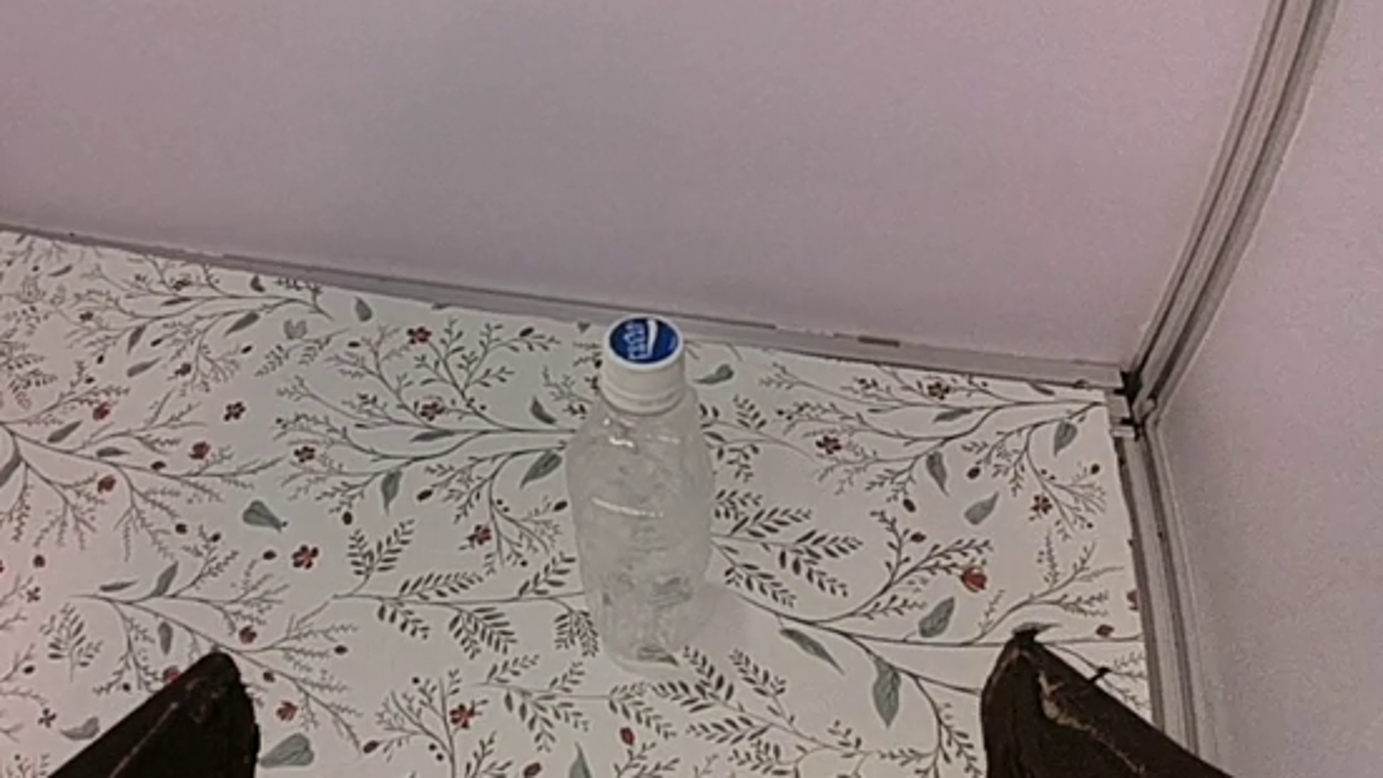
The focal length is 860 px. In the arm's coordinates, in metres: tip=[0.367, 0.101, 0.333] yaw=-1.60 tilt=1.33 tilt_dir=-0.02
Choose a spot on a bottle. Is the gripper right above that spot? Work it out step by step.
Bottle: at (638, 460)
Where the gripper would land: below the image
Offset right in the image ≈ 0.003 m
Offset up in the image ≈ 0.164 m
Image right, in the arm's axes = (cos(yaw), sin(yaw)) = (cos(-1.60), sin(-1.60)) = (-0.029, -1.000)
Image up, in the arm's axes = (-sin(yaw), cos(yaw)) = (1.000, -0.029)
Move = offset right × image right + offset up × image up = 0.003 × (-0.029, -1.000) + 0.164 × (1.000, -0.029) = (0.164, -0.008) m
Goal = tip + move = (0.367, 0.101) + (0.164, -0.008) = (0.531, 0.093) m
Length of the move = √(0.164² + (-0.008)²) = 0.164 m
Lined up (within 0.02 m)? 0.164 ≥ 0.02, so no
